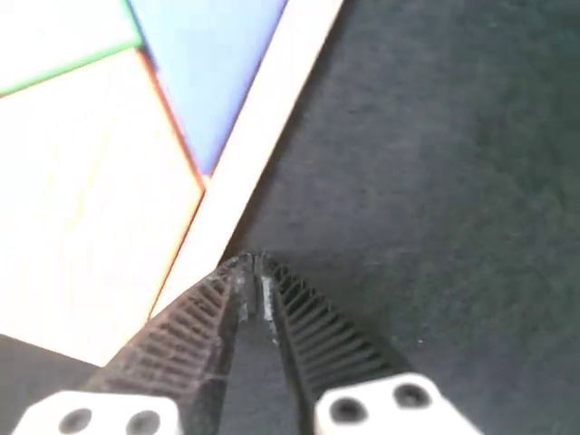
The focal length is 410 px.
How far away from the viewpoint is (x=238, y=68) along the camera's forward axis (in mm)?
102

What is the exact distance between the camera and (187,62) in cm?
10.1

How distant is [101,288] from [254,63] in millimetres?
78

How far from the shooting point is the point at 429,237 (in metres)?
0.120

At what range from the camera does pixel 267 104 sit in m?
0.104

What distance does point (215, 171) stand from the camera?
0.356 ft

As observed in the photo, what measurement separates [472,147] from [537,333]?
0.067 metres

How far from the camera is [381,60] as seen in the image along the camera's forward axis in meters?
0.104

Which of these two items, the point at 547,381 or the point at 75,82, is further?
the point at 547,381

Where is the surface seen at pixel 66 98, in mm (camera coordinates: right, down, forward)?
(-58, -30, 102)

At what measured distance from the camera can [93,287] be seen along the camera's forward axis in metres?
0.120

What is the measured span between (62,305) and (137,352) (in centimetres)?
4.8

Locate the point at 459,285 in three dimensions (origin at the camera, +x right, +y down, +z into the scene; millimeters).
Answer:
(49, 21, 125)

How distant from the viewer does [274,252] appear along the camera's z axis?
11.9 cm

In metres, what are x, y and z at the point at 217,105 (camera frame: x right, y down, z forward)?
(-0.021, -0.029, 0.104)

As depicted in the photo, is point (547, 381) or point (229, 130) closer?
point (229, 130)

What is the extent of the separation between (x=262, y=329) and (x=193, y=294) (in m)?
0.029

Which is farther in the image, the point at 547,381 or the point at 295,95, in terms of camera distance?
the point at 547,381

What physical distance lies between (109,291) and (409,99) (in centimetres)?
10.1

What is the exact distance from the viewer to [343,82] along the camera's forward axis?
105 millimetres

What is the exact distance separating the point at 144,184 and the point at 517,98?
0.102 metres
